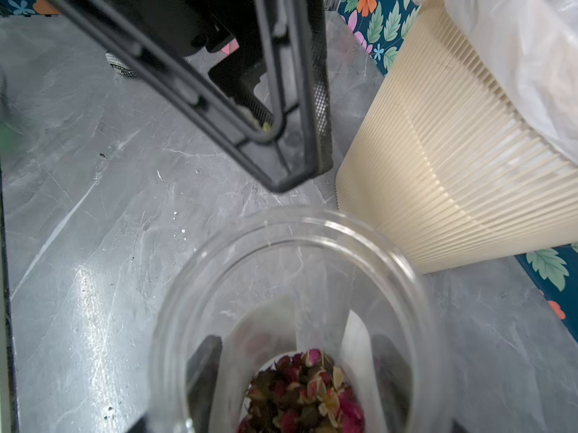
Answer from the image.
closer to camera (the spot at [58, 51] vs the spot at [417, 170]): The spot at [417, 170].
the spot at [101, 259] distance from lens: 11.9 inches.
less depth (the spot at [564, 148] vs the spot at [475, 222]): The spot at [564, 148].
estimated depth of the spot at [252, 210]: 14.8 inches.
